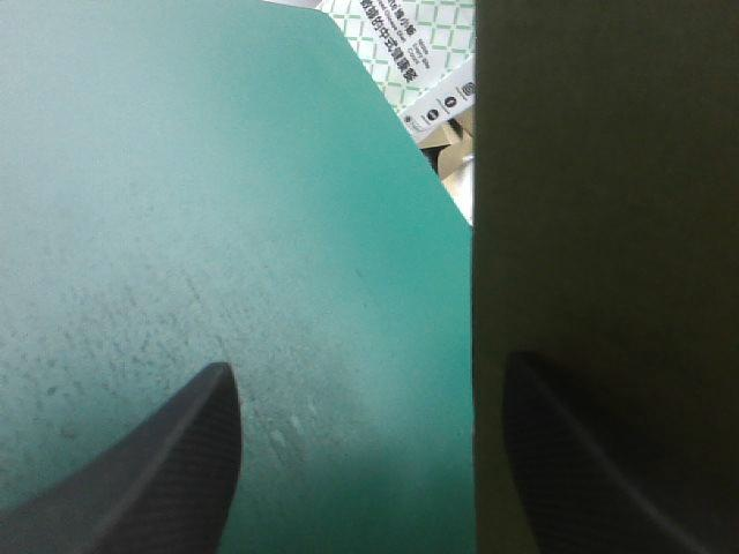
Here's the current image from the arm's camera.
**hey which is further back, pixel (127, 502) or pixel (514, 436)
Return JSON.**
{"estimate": "pixel (514, 436)"}

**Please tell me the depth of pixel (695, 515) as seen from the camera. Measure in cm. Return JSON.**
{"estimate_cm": 6.3}

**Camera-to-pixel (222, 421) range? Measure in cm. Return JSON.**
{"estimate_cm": 10.6}

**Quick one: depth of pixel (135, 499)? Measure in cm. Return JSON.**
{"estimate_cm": 7.1}

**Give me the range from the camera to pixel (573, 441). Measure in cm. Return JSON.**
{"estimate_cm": 8.5}

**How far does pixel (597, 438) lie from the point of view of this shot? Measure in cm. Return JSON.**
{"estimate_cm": 8.3}

